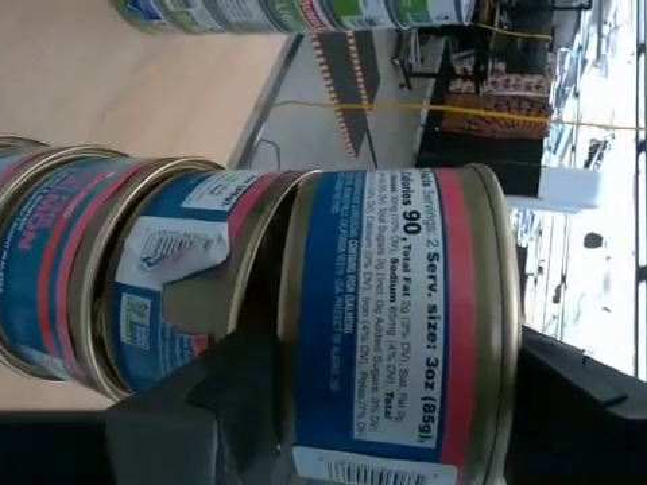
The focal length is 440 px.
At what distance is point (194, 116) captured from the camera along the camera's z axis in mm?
326

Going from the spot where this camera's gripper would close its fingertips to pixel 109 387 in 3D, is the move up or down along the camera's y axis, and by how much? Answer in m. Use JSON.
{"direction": "down", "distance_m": 0.021}

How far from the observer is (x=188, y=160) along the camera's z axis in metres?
0.138

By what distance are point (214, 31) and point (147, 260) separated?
0.189 meters

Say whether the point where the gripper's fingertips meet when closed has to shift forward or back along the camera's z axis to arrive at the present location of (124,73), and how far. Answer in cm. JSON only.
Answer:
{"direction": "forward", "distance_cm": 15.3}

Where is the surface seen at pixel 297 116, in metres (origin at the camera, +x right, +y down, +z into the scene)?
(-0.158, -0.776, 2.686)

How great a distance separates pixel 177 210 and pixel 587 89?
4.895 meters

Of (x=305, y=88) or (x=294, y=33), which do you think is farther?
(x=305, y=88)

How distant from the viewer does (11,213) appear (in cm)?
12.8

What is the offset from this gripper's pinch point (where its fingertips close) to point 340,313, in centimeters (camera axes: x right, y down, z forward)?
(-1.1, -0.5, -2.5)

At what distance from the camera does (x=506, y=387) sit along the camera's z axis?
79 mm

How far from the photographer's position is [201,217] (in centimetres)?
11.1

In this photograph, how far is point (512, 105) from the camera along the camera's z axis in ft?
12.541

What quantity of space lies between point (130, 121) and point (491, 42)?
4.114 m

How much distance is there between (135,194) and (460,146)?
17.144ft

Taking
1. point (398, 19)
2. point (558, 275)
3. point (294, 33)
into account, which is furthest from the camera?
point (558, 275)

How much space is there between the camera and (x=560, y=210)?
404.1 cm

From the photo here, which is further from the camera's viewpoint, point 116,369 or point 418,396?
point 116,369

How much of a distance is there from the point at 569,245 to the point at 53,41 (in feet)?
14.267

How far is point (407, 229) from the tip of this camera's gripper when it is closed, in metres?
0.030

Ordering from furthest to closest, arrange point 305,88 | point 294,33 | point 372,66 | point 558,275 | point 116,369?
point 558,275, point 372,66, point 305,88, point 294,33, point 116,369

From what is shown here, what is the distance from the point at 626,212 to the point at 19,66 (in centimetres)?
448.9

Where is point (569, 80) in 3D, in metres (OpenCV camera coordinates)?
(2.395, -1.580, 4.106)

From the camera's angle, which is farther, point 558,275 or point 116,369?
point 558,275

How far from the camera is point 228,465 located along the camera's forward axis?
0.214 feet

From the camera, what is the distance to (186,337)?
104mm

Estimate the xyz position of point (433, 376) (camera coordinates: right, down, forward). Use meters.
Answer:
(0.020, 0.025, 0.079)
